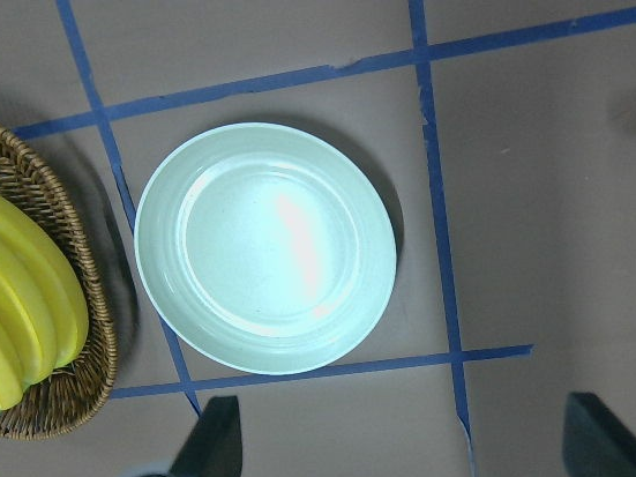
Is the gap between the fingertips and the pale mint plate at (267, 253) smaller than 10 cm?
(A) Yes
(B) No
B

